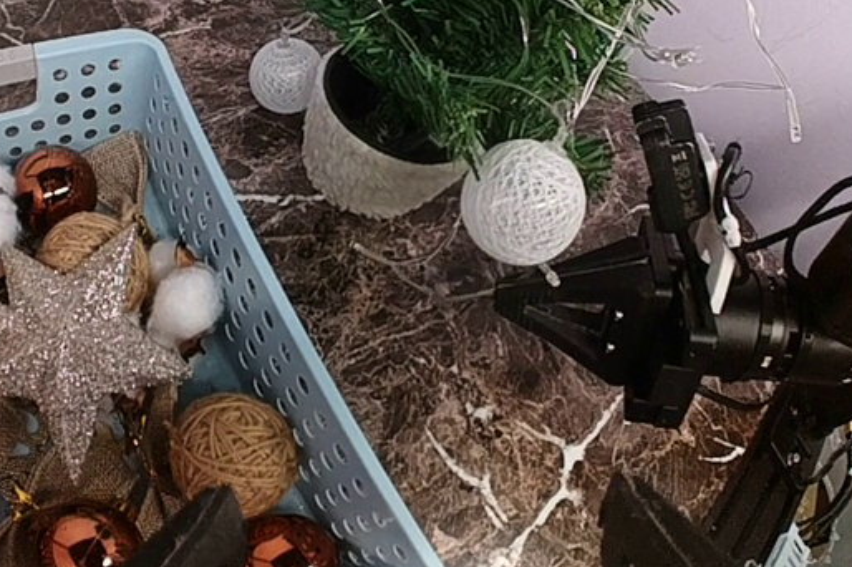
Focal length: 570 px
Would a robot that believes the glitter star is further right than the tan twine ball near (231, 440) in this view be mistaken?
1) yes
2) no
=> 1) yes
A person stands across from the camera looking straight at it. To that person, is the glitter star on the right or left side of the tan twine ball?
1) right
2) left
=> 1) right
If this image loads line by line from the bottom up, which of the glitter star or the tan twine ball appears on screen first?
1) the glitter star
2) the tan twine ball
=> 2) the tan twine ball
